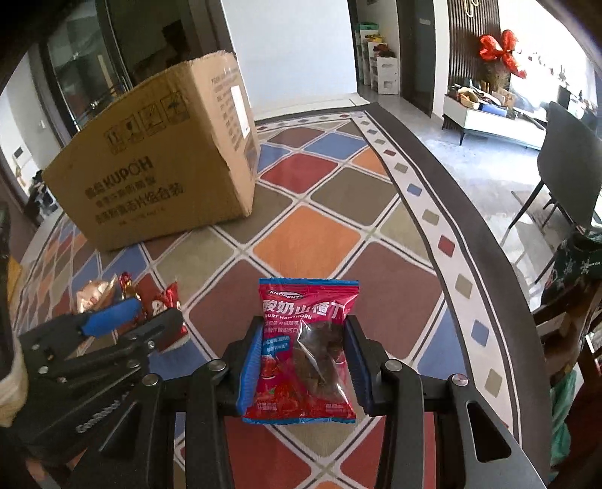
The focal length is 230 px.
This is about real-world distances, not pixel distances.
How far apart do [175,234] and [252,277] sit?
0.116 m

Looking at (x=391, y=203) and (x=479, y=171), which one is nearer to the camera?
(x=391, y=203)

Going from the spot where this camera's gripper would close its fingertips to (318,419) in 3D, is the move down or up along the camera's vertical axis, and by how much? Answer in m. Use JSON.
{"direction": "down", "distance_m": 0.037}

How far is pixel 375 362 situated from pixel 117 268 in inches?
11.17

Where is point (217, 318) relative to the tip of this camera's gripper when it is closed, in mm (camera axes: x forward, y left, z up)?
(28, 65, -7)

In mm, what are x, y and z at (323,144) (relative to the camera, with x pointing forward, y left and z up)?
(281, -26, 152)

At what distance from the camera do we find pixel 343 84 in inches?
38.27

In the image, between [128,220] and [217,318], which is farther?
[128,220]

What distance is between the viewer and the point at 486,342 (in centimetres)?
11.4

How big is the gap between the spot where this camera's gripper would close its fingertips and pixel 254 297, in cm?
5.1

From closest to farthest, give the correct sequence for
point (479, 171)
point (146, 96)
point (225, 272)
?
point (146, 96)
point (225, 272)
point (479, 171)

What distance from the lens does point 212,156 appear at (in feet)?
0.496

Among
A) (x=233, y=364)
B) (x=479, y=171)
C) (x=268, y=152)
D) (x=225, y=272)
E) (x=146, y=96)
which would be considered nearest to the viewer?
(x=233, y=364)

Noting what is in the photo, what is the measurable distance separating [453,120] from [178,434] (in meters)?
2.416

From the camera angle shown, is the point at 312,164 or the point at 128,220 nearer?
the point at 128,220

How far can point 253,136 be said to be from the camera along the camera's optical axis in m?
0.252

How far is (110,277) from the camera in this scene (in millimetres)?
204

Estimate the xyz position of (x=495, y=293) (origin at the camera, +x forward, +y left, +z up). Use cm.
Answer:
(13.1, -14.5, -2.6)

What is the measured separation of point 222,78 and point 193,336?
21.0 centimetres

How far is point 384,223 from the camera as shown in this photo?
0.607 feet

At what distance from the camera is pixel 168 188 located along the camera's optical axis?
168 millimetres

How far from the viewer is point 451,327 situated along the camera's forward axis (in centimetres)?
12.6

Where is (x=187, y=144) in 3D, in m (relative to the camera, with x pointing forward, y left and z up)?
(0.139, 0.086, 0.084)

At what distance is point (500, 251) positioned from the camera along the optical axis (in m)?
0.148

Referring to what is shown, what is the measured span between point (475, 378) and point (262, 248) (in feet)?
0.614

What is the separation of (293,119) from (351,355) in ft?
1.324

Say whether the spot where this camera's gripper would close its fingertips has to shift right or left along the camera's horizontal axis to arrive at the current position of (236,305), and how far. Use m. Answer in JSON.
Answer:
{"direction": "left", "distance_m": 0.050}
